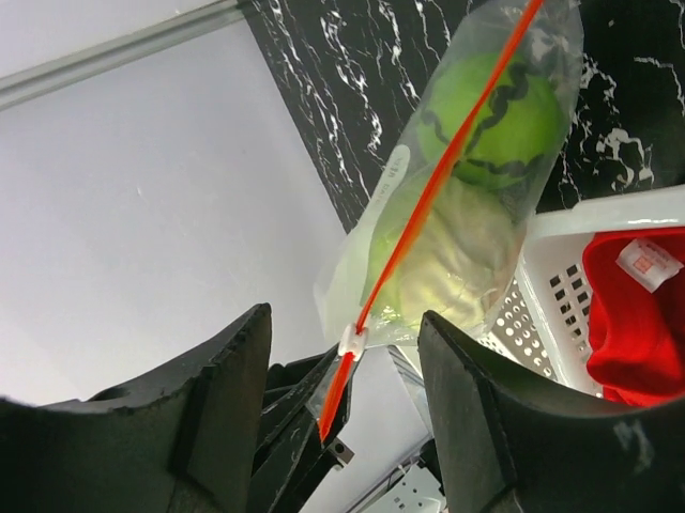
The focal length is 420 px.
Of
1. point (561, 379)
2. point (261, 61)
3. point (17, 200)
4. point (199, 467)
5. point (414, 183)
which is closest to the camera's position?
point (199, 467)

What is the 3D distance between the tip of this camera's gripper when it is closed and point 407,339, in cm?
8.2

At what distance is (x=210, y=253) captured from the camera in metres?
0.745

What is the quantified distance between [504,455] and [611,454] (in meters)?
0.025

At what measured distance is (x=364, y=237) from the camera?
21.8 cm

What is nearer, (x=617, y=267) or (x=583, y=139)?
(x=617, y=267)

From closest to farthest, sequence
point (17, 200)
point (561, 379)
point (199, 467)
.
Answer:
point (199, 467), point (561, 379), point (17, 200)

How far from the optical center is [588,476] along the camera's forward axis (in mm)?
51

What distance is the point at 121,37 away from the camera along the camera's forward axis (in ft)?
2.033

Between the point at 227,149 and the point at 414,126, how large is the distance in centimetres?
56.1

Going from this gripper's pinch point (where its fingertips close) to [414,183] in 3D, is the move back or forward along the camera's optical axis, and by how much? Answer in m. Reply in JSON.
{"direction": "forward", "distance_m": 0.061}

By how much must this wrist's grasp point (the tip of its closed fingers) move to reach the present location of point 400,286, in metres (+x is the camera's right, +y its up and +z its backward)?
(0.028, 0.007, -0.054)

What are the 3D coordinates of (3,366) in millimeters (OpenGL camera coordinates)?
(-526, -161, -635)

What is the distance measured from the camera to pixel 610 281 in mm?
224

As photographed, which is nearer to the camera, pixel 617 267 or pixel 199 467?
pixel 199 467

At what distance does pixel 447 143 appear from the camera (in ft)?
0.697

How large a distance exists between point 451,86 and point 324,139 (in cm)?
44.8

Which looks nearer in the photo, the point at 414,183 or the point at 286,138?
the point at 414,183

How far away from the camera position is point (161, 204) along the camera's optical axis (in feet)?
2.283

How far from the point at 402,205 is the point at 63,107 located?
25.08 inches

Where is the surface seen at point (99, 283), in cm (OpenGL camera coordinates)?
(-40.2, -3.7, -67.5)

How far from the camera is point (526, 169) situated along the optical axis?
0.226 metres

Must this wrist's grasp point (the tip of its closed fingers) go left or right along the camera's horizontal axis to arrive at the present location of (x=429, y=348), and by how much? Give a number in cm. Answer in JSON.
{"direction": "right", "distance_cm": 2.7}

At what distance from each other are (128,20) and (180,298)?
43.9 cm

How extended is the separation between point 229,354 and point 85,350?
71.7 cm

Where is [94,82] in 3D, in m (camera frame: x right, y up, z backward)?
(-0.381, 0.270, -0.626)

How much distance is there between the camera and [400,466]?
0.993 meters
